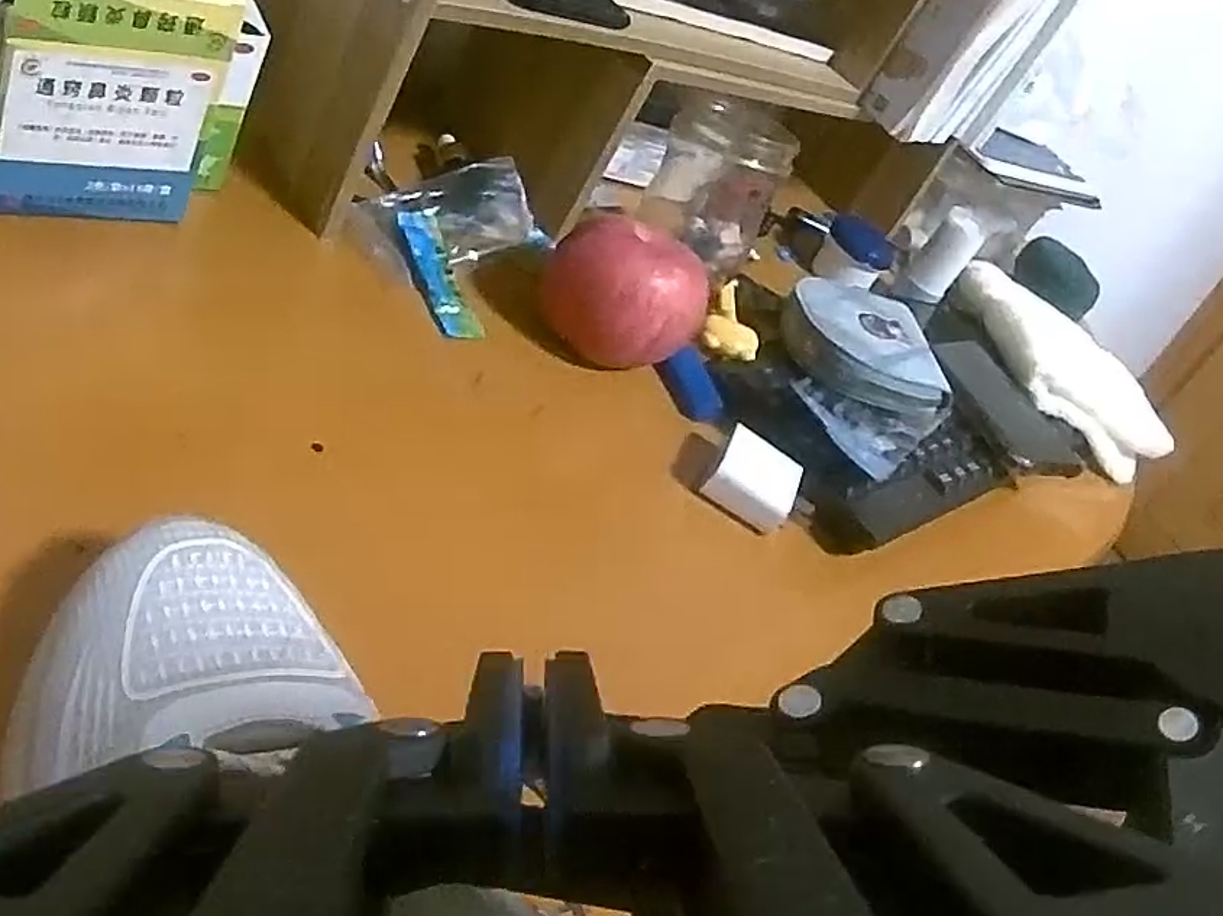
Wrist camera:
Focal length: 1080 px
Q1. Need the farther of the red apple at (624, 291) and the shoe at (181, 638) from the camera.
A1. the red apple

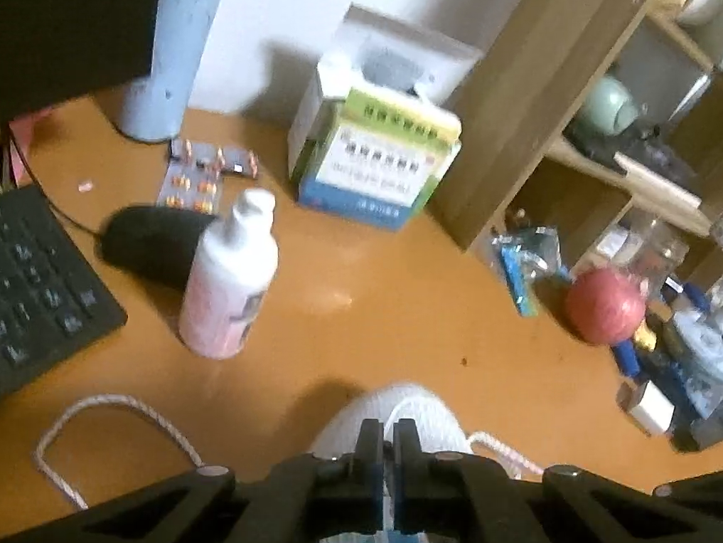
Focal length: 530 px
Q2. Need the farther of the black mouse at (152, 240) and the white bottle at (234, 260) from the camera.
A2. the black mouse

